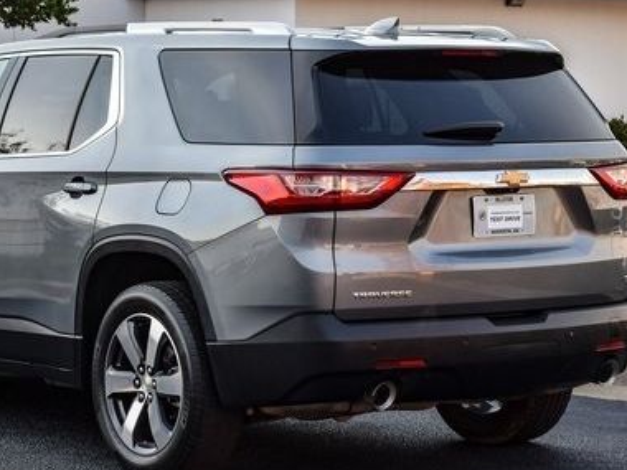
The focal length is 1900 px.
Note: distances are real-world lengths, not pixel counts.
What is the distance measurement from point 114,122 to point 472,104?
1502mm

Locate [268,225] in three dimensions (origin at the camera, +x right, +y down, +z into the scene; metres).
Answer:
(-0.17, -0.04, 7.16)

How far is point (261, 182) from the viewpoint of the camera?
7.20 metres

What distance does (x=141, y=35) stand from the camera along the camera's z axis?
8034 mm

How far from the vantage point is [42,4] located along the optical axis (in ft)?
88.7

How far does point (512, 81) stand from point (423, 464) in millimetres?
1754

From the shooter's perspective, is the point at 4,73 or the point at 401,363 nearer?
the point at 401,363

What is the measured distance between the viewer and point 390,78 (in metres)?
7.52

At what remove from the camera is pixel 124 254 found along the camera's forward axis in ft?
25.7

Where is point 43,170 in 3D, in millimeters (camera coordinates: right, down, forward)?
(-1173, -280, 8213)

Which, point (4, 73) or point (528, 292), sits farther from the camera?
point (4, 73)

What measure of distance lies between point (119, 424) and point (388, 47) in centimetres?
191

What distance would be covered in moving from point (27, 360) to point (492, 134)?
2332 millimetres

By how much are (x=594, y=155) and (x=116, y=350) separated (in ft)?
6.96

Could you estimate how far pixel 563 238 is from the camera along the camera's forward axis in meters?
7.65

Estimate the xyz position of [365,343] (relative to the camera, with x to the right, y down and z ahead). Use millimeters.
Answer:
(194, 407, 7119)

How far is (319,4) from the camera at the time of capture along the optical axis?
2903 centimetres

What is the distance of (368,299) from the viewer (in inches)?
281

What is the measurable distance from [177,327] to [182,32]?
1342 millimetres

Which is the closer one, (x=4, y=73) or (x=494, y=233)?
(x=494, y=233)

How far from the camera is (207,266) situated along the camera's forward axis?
7.33 meters
